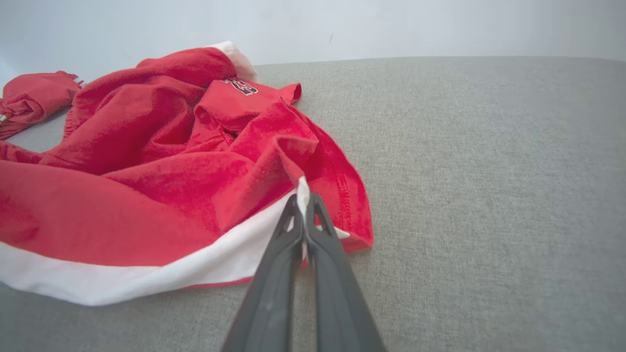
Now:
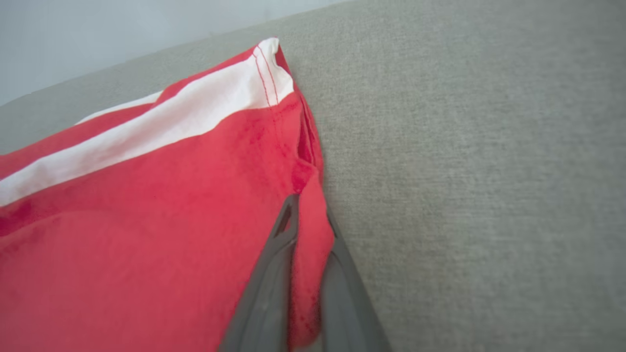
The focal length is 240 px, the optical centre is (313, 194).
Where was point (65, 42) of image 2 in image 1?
[180, 44]
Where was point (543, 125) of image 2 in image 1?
[469, 84]
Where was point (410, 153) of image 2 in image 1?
[416, 87]
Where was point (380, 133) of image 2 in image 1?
[403, 82]
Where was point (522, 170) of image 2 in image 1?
[459, 92]
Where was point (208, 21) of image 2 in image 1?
[287, 58]
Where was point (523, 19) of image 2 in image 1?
[468, 62]
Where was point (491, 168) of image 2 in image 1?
[448, 91]
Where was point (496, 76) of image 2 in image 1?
[453, 73]
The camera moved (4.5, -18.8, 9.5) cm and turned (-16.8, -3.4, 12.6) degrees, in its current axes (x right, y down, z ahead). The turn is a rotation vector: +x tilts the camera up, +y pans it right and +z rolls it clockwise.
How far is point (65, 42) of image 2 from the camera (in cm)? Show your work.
Match in image 1: (180, 44)
Lens distortion: too large to triangulate
Depth ≈ 40.2 cm
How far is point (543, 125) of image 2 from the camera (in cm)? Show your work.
Match in image 1: (469, 84)
Lens distortion: too large to triangulate
Depth ≈ 9.8 cm
